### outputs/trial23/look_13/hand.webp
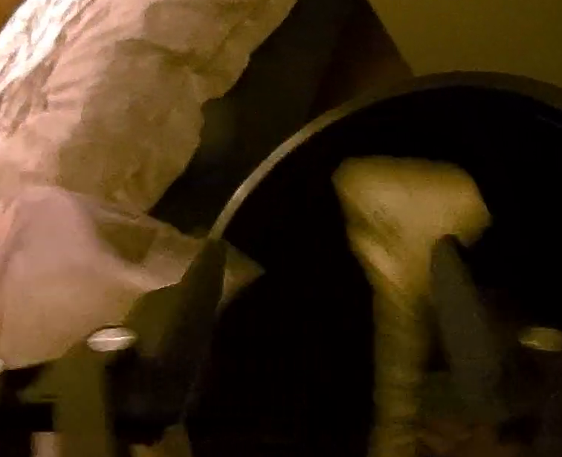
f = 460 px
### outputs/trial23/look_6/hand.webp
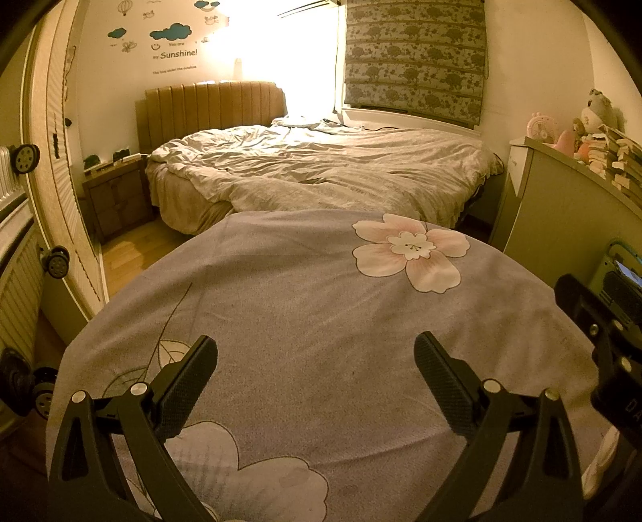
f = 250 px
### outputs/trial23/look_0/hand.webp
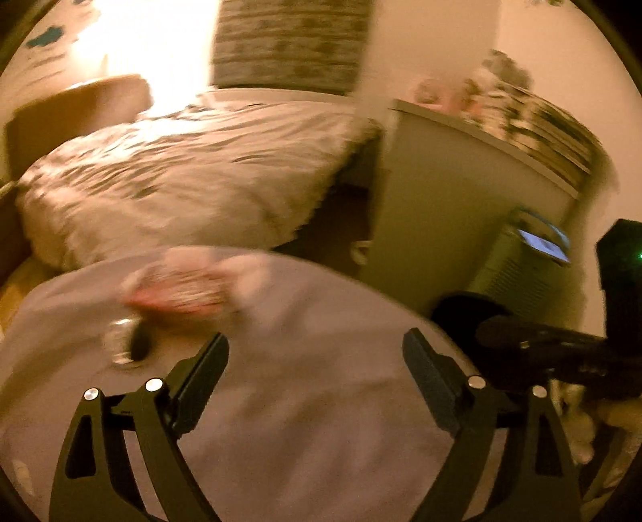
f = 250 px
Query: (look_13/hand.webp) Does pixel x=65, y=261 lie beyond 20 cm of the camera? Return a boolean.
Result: true
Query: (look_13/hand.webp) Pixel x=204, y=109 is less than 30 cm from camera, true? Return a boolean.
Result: false
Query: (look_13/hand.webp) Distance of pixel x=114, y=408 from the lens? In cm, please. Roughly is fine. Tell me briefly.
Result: Looks like 7 cm.
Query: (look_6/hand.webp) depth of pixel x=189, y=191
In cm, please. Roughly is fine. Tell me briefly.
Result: Roughly 100 cm.
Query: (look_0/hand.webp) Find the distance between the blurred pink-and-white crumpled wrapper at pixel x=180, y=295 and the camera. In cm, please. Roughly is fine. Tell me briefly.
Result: Roughly 17 cm.
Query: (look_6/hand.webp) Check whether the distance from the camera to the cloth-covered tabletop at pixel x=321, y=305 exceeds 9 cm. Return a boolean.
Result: true
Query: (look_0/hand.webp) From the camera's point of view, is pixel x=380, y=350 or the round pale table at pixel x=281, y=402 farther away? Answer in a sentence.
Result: It would be pixel x=380, y=350.
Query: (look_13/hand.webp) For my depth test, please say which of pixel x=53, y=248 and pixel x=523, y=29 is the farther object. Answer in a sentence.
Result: The more distant is pixel x=523, y=29.
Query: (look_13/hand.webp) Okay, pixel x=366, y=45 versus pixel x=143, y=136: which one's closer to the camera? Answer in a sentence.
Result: That would be pixel x=143, y=136.
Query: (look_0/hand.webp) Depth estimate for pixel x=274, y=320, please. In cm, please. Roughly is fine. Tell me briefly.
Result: 20 cm.
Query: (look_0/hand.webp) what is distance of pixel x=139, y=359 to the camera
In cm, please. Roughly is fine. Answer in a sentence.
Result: It's roughly 15 cm from the lens.
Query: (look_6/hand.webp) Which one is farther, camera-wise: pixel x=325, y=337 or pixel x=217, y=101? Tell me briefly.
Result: Farther: pixel x=217, y=101
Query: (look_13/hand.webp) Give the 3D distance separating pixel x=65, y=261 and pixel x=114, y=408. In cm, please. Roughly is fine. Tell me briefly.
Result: Looks like 23 cm.
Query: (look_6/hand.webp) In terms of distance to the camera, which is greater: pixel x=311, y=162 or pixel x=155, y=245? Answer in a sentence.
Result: Pixel x=155, y=245 is deeper.
